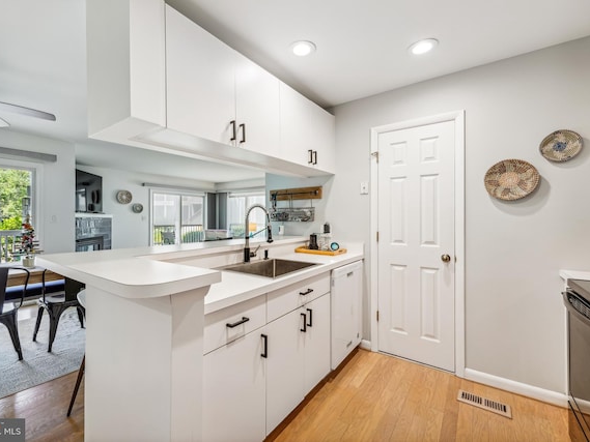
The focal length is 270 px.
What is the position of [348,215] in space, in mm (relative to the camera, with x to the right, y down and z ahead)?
(515, -50, 2604)

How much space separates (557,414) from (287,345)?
5.74 ft

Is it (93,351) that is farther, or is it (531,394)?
(531,394)

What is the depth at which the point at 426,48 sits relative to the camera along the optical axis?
1.79 meters

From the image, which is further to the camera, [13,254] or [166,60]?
[13,254]

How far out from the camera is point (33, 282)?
2829mm

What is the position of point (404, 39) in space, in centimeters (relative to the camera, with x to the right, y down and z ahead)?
(69, -114, 171)

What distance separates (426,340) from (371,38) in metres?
2.26

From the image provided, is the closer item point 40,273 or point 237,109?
point 237,109

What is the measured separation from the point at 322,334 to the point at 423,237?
1145 mm

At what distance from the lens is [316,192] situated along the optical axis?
2741mm

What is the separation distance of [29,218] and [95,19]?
392 centimetres

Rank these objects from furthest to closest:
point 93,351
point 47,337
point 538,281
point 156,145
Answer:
1. point 47,337
2. point 538,281
3. point 156,145
4. point 93,351

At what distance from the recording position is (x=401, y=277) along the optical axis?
234 centimetres

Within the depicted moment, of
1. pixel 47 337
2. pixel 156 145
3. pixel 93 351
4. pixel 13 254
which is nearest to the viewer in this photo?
pixel 93 351

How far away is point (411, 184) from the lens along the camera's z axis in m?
2.28

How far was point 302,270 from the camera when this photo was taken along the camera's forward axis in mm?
1690

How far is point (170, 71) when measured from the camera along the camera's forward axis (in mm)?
1213

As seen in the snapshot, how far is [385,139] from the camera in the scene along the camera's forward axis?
7.87 feet

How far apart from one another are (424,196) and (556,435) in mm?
1606

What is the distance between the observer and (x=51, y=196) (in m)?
3.88

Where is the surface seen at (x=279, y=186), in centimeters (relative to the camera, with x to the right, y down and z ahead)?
(-18, -39, 303)

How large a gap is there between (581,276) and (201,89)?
2419mm
